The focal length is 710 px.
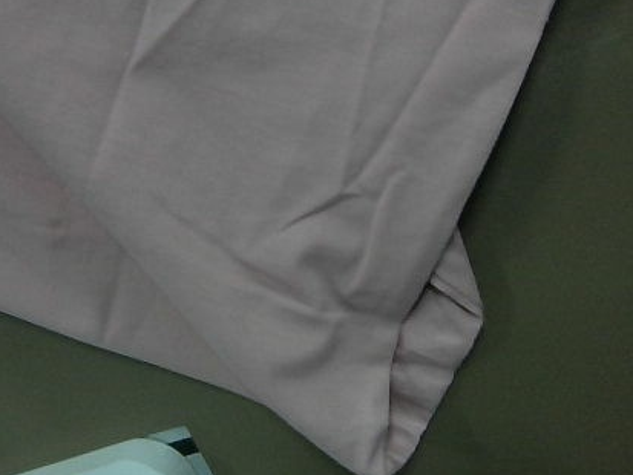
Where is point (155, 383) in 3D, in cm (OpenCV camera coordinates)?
(-5.7, 5.1, 24.7)

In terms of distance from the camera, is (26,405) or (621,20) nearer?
(621,20)

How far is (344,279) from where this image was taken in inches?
8.59

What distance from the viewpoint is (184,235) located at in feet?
0.732

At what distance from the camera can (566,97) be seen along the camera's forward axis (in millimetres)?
204

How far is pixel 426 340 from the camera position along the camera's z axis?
224mm

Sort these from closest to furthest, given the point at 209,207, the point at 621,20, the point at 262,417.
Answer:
the point at 621,20, the point at 209,207, the point at 262,417

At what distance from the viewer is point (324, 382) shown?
0.225m

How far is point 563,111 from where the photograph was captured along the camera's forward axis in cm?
20.5

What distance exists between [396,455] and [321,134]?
10.9 cm

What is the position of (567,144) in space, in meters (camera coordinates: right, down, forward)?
(0.073, -0.027, 0.208)

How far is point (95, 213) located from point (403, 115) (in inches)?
4.02

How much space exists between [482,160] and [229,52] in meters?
0.080

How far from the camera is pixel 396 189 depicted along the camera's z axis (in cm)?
21.1

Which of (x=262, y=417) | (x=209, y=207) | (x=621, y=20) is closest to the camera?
(x=621, y=20)

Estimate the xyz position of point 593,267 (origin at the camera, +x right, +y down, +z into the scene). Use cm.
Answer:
(8.4, 0.9, 21.8)

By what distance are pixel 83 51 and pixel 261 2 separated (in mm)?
57

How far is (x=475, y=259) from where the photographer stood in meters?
0.221

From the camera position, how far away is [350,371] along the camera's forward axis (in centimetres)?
22.5

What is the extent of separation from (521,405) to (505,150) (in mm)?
85

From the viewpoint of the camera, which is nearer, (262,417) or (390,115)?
(390,115)

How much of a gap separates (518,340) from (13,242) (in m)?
0.169

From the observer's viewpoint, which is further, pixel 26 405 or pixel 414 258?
pixel 26 405
